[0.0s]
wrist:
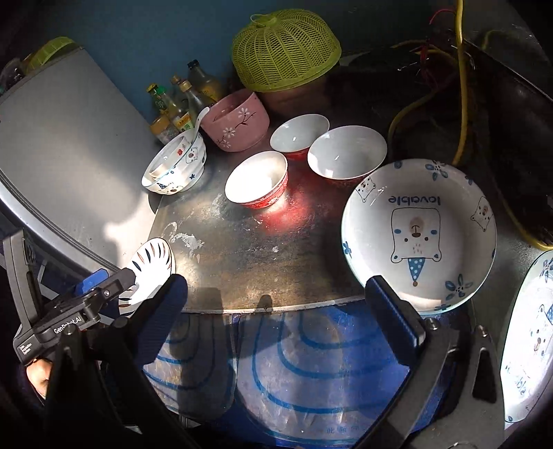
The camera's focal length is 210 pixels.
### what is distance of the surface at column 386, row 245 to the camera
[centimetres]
about 21.5cm

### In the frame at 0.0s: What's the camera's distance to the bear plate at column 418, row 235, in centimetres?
about 19.9cm

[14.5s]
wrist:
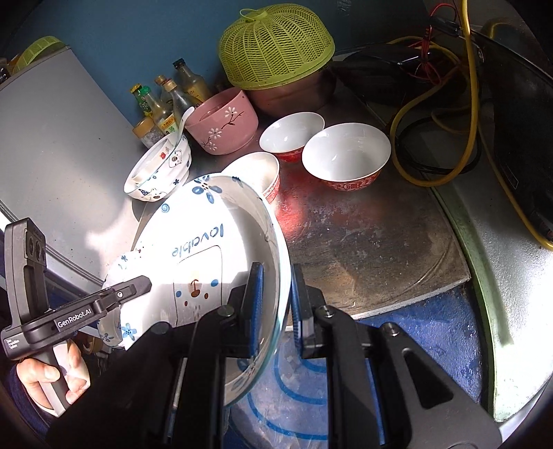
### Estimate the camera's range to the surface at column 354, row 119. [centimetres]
about 34.5cm

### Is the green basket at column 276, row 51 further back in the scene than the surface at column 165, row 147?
no

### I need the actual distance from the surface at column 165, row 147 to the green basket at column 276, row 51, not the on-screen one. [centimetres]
about 29.2cm

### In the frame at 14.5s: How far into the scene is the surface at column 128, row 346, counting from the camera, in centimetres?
about 13.3cm

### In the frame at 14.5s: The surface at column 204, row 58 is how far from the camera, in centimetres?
about 43.9cm

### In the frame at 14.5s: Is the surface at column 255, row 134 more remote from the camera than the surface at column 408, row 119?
yes

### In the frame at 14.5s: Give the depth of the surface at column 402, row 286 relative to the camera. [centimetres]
about 17.5cm

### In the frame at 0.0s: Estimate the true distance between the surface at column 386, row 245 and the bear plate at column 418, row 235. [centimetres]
about 4.1cm

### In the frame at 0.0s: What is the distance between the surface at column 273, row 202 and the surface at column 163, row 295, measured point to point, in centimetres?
about 24.7cm

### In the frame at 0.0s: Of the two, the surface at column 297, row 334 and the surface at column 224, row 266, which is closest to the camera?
the surface at column 297, row 334

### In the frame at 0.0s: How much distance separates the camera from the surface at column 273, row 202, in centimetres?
about 31.9cm

